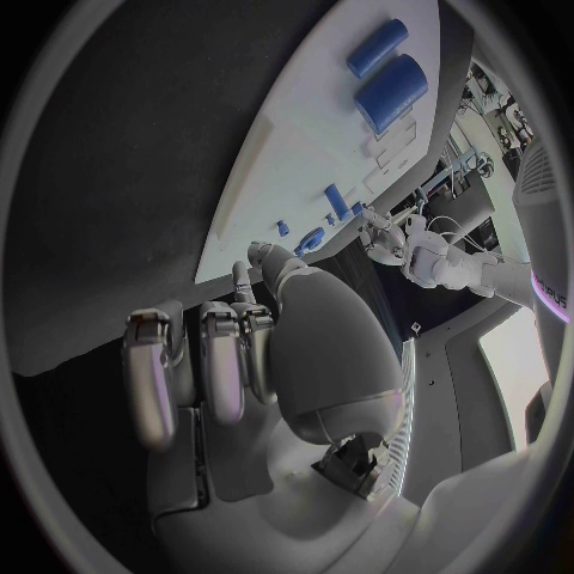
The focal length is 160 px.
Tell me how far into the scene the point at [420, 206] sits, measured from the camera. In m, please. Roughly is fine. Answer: 1.08 meters
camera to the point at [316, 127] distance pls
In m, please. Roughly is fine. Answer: 0.11 meters
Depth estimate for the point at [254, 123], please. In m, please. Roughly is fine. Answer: 0.09 meters
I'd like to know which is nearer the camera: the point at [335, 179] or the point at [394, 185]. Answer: the point at [335, 179]
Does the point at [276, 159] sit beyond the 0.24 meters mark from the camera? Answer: no
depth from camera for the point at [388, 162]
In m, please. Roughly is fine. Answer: 0.17 meters
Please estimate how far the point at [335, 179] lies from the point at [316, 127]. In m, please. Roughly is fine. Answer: 0.07 meters
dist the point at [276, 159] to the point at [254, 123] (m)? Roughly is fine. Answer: 0.03 meters
